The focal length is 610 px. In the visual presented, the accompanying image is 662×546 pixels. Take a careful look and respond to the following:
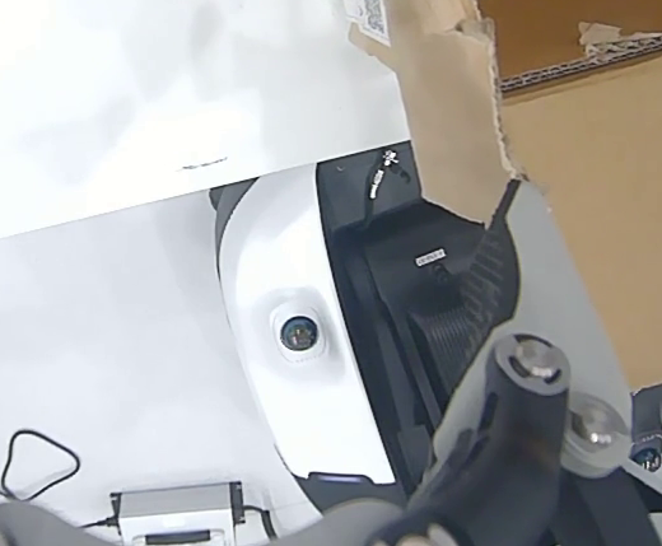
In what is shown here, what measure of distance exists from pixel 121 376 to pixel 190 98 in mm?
965

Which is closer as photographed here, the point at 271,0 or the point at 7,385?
the point at 271,0

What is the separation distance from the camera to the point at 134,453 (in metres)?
1.322

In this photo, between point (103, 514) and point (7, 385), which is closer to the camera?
point (7, 385)

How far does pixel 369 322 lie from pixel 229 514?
0.724 meters

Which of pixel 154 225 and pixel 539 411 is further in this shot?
pixel 154 225

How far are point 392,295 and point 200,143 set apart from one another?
1.806 feet

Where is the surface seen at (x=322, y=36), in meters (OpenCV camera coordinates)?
(-0.003, -0.149, 0.375)

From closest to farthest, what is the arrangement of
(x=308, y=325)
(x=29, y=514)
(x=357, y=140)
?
1. (x=29, y=514)
2. (x=357, y=140)
3. (x=308, y=325)

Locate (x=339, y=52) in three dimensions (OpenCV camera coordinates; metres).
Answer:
(0.008, -0.140, 0.382)

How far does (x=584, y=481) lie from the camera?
0.097 meters

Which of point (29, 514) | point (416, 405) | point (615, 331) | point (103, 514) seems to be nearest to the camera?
point (29, 514)

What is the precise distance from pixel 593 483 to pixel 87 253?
109.9 cm

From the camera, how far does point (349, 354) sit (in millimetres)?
820

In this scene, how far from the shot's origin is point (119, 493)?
1.365 metres

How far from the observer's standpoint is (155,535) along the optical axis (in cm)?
136.9

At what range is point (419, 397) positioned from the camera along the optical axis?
3.103ft

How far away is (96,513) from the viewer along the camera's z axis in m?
1.378

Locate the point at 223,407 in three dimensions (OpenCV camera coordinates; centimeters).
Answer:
(-22.3, 27.9, 130.9)

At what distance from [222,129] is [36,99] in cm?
12.4

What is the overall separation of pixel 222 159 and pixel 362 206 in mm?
454

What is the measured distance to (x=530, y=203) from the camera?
0.118 metres

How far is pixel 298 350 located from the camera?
79.6 centimetres
